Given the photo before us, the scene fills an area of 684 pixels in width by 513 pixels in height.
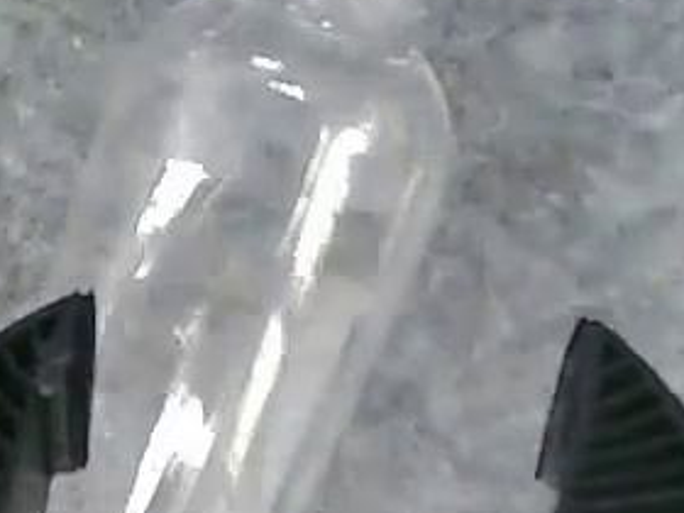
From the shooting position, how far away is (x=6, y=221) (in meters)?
0.152

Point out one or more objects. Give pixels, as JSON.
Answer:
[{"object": "bottle", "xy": [260, 233]}]

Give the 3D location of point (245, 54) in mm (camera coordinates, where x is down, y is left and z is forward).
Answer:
(-26, 12, 144)

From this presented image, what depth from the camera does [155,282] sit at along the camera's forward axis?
155 millimetres

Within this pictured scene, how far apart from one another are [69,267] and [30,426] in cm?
4.8

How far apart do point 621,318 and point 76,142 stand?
0.082m

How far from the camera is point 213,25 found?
143 mm

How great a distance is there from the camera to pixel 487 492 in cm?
18.0

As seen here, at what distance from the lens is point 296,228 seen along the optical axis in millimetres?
148

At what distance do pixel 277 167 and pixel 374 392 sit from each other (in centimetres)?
4.1

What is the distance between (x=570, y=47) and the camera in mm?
150

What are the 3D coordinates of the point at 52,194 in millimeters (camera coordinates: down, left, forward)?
(-8, 40, 151)

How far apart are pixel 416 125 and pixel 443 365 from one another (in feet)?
0.125

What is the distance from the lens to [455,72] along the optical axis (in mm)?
149

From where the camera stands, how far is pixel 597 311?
0.551 ft
